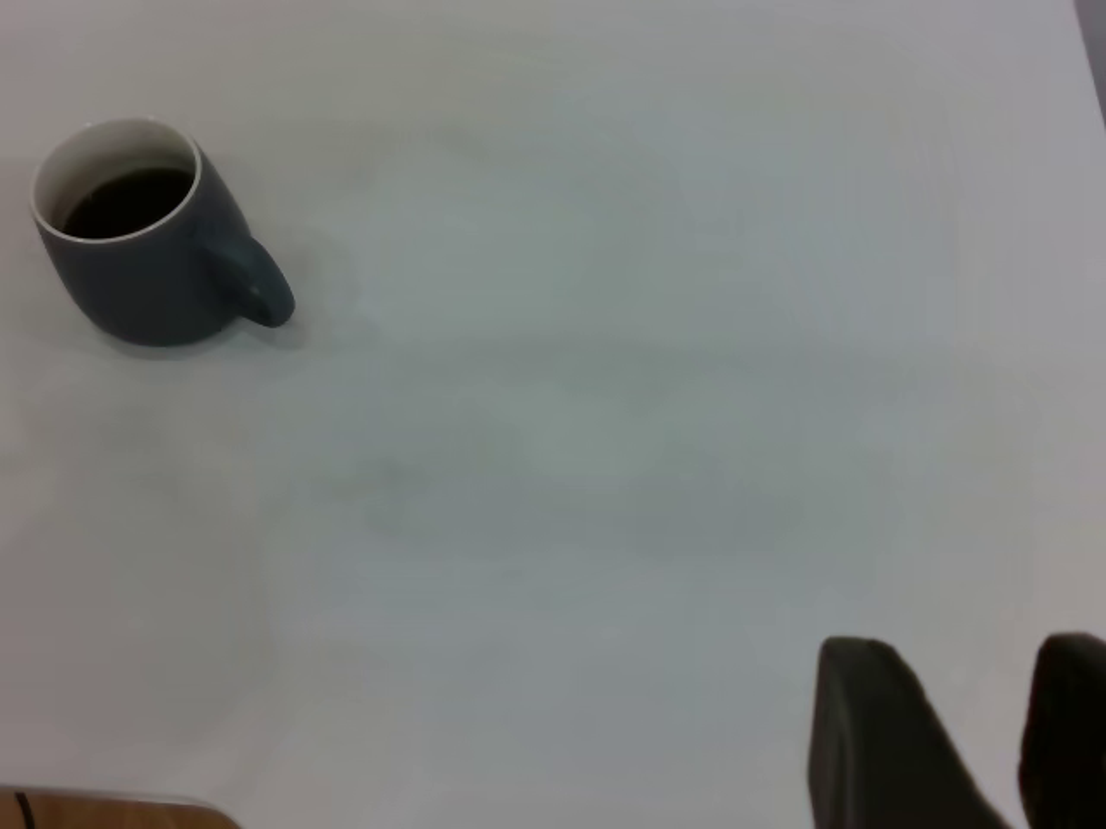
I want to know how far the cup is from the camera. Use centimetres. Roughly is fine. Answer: 51
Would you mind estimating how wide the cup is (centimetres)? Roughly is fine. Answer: 10
